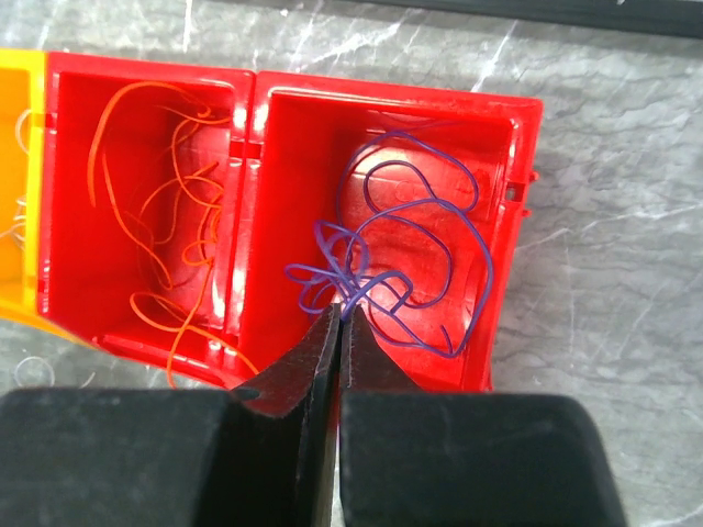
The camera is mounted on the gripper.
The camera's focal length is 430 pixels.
**Is it the spot at pixel <570, 17> or the spot at pixel <181, 20> that's closer to the camera?**
The spot at pixel <570, 17>.

**Give the depth of the spot at pixel <44, 21> relative to the camera. Measure in centimetres.**
Approximately 31 cm.

**Need depth of the spot at pixel <263, 215> from the camera. Measure in centimetres.**
Approximately 20 cm.

**What's the distance from my viewpoint to the spot at pixel <46, 439> (centimetres)?**
Approximately 3 cm.

**What is the depth value of the spot at pixel <159, 265> (centimetres)?**
Approximately 30 cm.

**Range to the spot at pixel <124, 336> (centimetres)?**
Approximately 27 cm.

